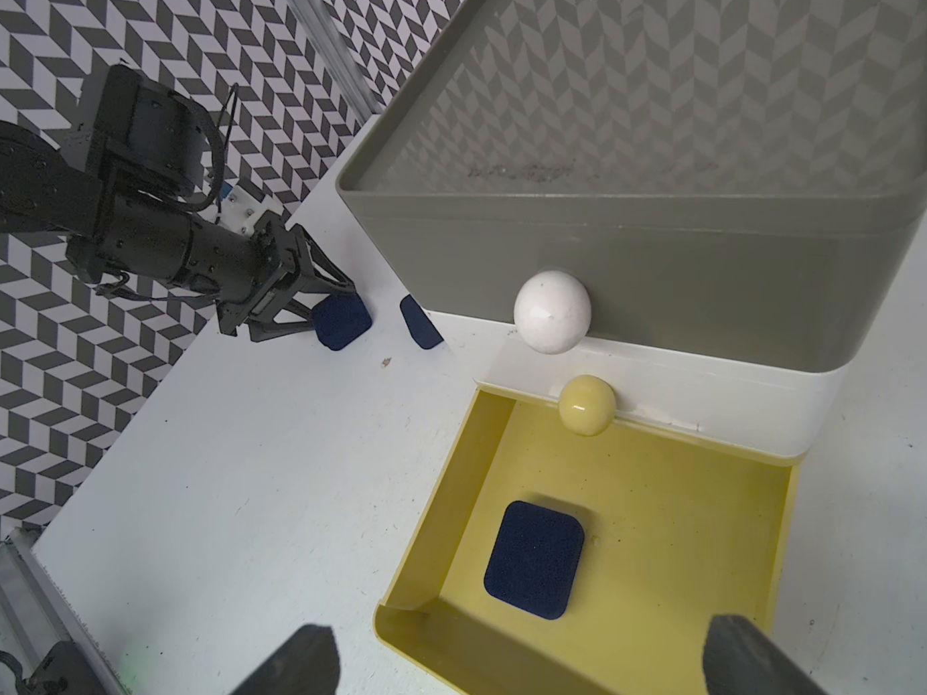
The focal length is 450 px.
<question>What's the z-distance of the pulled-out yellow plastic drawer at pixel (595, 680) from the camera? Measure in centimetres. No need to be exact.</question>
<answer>25cm, roughly.</answer>
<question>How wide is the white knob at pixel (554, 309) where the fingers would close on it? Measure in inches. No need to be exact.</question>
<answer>Around 1in across.</answer>
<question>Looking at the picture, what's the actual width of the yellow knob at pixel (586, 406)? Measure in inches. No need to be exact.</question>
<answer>roughly 1in</answer>
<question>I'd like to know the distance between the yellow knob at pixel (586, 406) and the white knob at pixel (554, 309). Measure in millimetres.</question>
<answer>approx 69mm</answer>
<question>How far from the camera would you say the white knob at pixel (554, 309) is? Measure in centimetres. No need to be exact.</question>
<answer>The white knob at pixel (554, 309) sits about 16cm away.</answer>
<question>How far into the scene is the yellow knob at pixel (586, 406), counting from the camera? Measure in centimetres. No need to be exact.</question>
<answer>I'd say 21cm.</answer>
